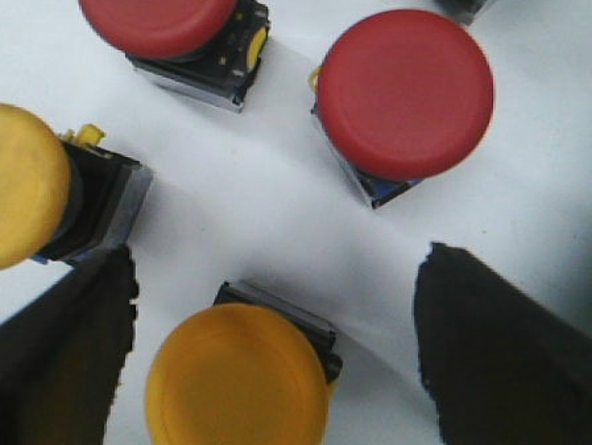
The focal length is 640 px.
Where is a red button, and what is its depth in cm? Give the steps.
Pixel: (405, 78)
Endpoints: (318, 95), (492, 95)
Apparent size = 492 - 318 = 174 px
True size ≈ 3.7 cm
Distance = focal length × true size / apparent size = 640 × 3.7 / 174 = 13.6 cm
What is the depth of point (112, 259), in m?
0.12
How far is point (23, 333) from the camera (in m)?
0.09
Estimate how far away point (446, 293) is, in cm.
10.7
